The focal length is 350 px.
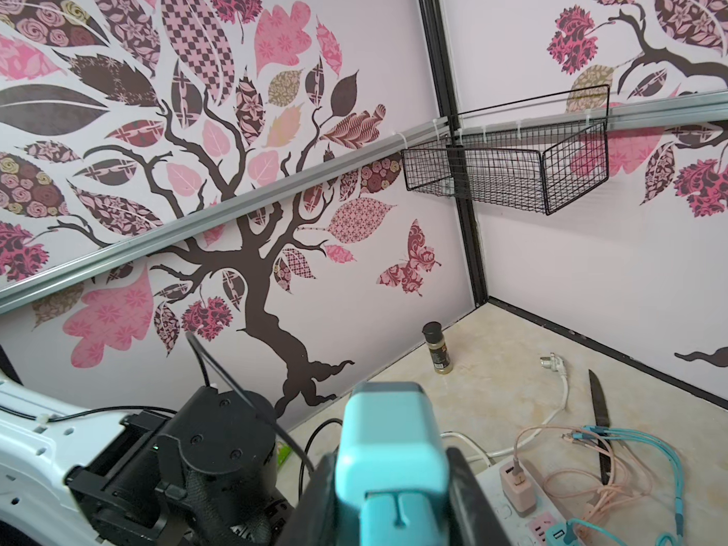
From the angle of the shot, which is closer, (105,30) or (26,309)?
(105,30)

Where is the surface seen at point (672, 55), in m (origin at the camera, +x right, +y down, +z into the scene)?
(0.405, -0.265, 0.421)

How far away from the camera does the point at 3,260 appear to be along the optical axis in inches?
21.73

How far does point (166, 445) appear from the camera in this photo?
239mm

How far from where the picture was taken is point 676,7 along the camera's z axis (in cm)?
40.1

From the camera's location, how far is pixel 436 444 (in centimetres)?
8.1

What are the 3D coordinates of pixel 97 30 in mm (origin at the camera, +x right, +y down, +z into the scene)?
(-376, -321, 529)

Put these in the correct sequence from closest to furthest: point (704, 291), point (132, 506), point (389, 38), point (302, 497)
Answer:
1. point (302, 497)
2. point (132, 506)
3. point (704, 291)
4. point (389, 38)

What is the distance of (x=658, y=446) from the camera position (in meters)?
0.460

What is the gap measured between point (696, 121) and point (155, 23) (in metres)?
0.772

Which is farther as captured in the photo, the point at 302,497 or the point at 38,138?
the point at 38,138

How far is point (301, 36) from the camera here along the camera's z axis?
2.107 feet

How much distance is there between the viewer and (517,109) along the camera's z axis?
25.47 inches

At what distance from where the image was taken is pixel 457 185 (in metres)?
0.753

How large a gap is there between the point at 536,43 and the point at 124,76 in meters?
0.659

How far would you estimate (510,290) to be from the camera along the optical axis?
0.875 meters

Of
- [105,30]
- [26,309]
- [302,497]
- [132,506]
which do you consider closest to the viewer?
[302,497]

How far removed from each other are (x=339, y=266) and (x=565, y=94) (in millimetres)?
530

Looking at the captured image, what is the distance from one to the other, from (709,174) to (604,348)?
36.0 cm

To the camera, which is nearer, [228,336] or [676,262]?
[676,262]

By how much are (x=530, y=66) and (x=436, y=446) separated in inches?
27.46

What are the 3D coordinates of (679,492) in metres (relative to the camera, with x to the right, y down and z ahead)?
(0.402, 0.262, 0.409)

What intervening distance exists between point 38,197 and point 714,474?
100.7cm
